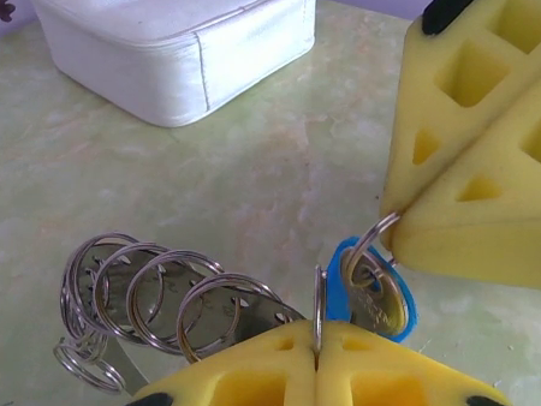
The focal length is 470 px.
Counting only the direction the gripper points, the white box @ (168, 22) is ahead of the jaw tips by 36.3 centimetres.
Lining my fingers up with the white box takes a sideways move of 13.6 centimetres to the left.
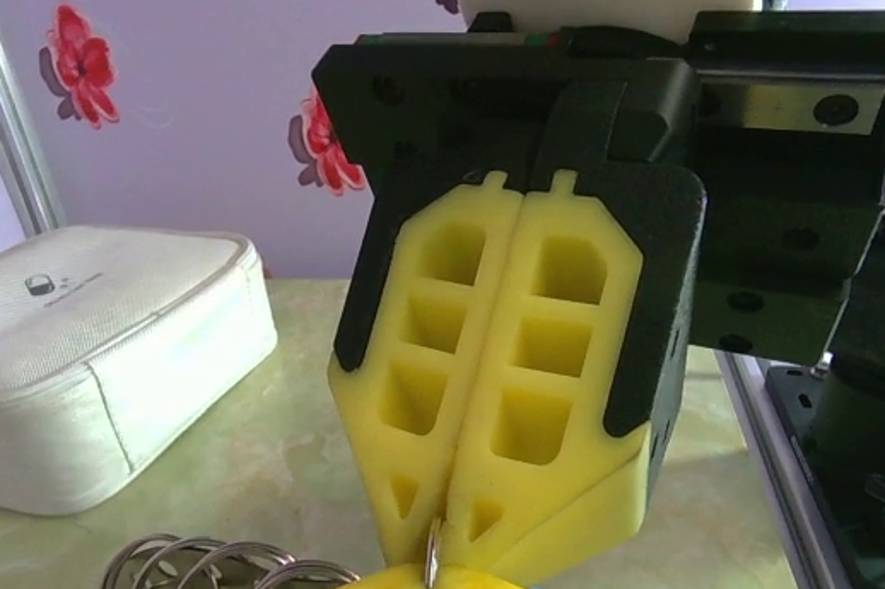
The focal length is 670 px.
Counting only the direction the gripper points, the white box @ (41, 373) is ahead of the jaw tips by 25.7 centimetres.
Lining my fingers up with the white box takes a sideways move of 22.5 centimetres to the left.
